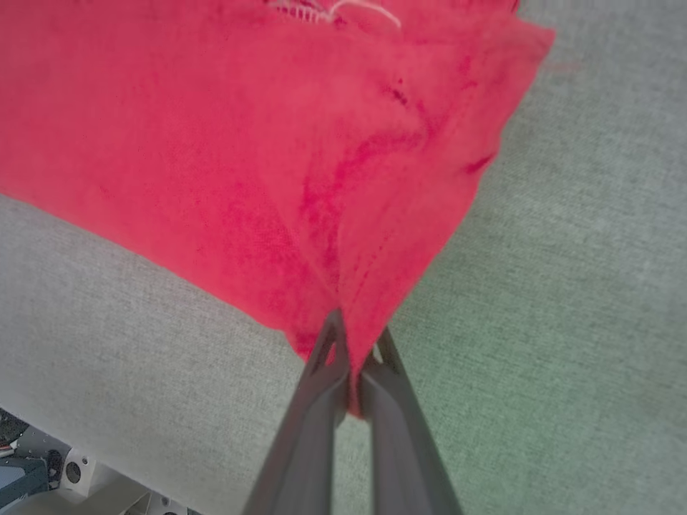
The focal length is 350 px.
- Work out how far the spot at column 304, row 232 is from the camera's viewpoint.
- 11.6 cm
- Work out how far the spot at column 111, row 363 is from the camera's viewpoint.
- 15.7 cm
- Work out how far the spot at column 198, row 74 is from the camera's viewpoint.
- 11.8 cm
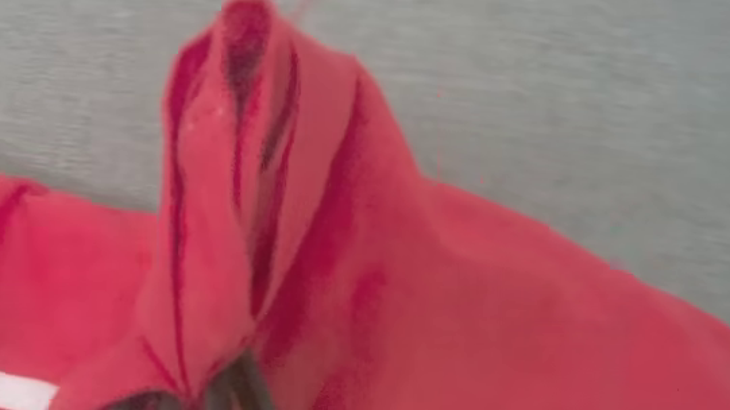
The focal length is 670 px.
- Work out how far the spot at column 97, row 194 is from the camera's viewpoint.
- 20.7 cm
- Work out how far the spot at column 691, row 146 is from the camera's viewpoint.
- 23.4 cm
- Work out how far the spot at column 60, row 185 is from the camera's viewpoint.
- 20.8 cm
